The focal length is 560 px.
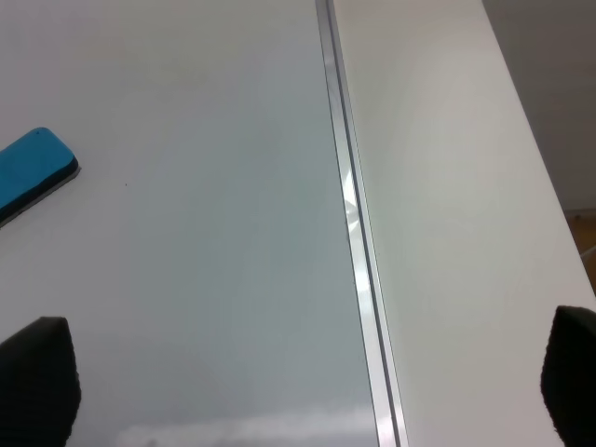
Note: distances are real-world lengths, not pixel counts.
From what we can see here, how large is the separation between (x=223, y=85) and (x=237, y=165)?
0.10 m

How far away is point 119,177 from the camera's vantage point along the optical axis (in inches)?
19.19

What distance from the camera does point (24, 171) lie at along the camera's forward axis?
460 mm

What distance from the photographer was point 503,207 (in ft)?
1.55

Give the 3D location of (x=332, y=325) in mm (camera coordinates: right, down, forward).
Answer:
(27, 72, 410)

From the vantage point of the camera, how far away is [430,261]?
17.38 inches

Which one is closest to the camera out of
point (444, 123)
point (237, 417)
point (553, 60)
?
point (237, 417)

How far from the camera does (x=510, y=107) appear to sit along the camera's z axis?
540 mm

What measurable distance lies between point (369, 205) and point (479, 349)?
14.6 centimetres

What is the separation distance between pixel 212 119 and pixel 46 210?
166mm

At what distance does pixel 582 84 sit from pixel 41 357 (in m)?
1.01

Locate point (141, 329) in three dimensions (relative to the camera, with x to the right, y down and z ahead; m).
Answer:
(-0.113, 0.074, 0.410)

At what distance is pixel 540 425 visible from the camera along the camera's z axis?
110 millimetres

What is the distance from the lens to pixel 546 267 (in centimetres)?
43.7

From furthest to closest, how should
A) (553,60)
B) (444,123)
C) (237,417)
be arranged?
1. (553,60)
2. (444,123)
3. (237,417)

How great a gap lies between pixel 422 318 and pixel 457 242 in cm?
7.7

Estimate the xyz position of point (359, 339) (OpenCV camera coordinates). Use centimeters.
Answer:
(4.6, 8.1, 40.4)

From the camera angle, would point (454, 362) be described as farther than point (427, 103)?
No

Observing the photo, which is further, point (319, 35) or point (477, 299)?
point (319, 35)

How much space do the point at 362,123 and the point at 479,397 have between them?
0.27 metres

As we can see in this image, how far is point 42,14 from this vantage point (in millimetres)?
615

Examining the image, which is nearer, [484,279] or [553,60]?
[484,279]

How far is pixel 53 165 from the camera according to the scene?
0.47 m
